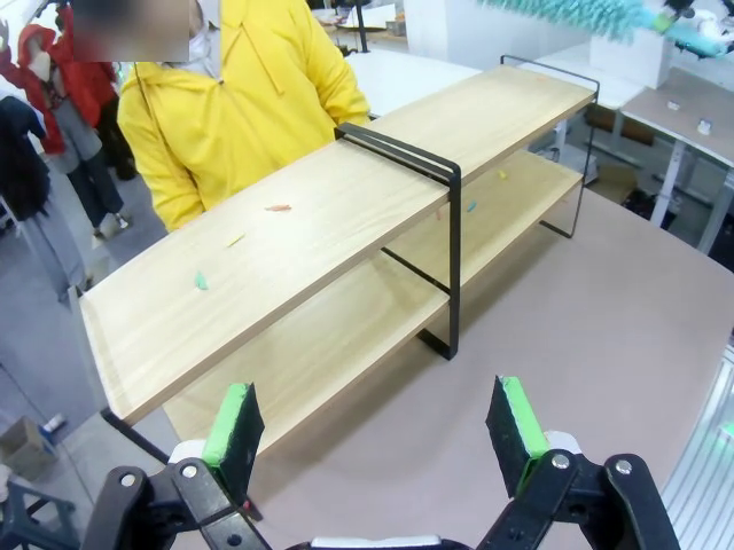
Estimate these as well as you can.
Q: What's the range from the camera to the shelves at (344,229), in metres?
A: 0.419 metres
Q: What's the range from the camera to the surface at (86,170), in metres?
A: 2.038 metres
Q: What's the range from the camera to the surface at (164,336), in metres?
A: 0.355 metres
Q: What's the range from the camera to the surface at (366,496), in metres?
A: 0.545 metres
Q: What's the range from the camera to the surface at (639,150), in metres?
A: 2.148 metres
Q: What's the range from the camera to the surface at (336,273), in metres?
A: 0.390 metres
